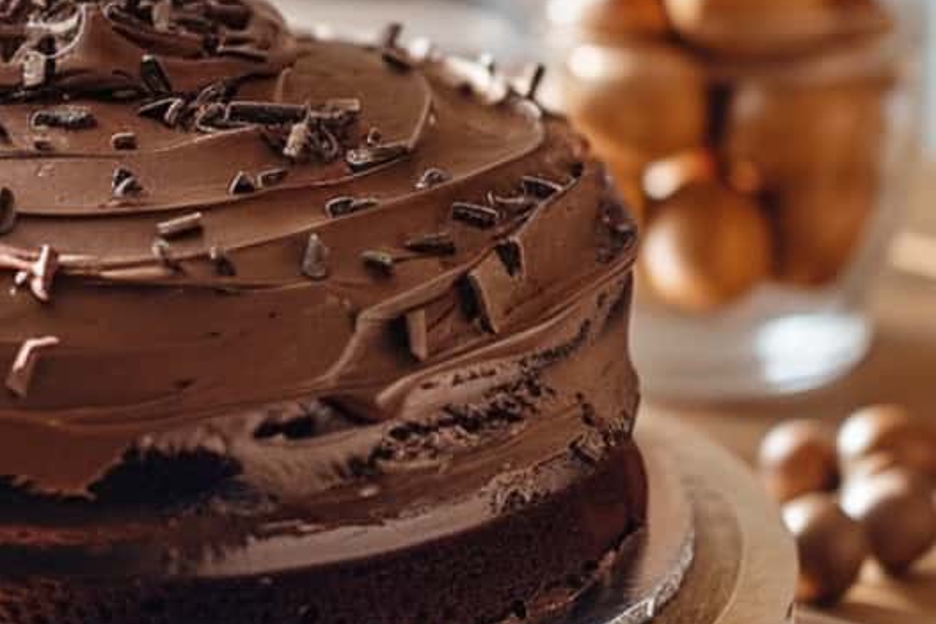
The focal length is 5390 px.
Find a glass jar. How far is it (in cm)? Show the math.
Pixel: (753, 189)
Endpoints: (741, 57), (766, 390)
Span in pixels = √((766 − 741)² + (390 − 57)²) = 334 px
Physical span ≈ 8.2 cm
Distance from the camera = focal length × physical span / span in pixels = 5390 × 8.2 / 334 = 132.3 cm
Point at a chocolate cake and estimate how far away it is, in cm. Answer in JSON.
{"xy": [61, 349], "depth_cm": 107.8}
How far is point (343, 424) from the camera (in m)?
1.09
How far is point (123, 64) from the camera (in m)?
1.15
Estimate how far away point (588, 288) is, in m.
1.13
